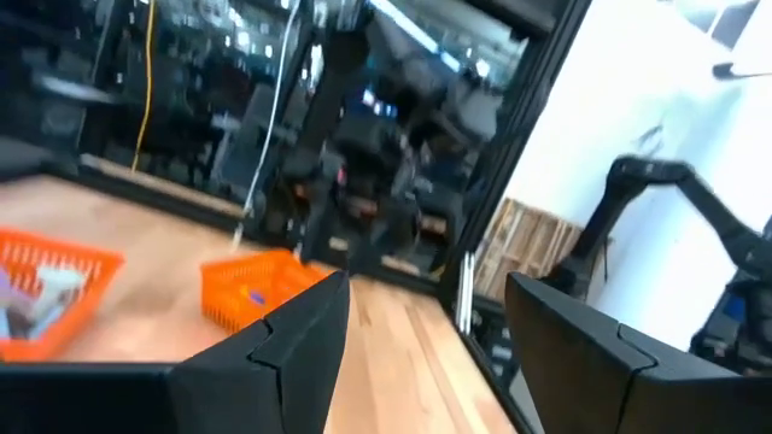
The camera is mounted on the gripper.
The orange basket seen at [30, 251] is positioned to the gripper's left.
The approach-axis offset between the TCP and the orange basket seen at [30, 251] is 230 mm.
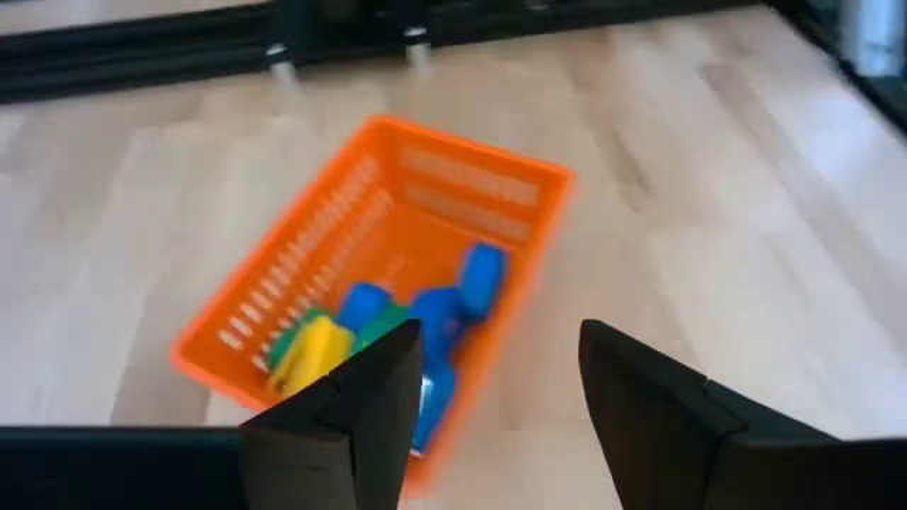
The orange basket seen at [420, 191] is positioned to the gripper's left.
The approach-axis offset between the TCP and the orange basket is 168 mm.
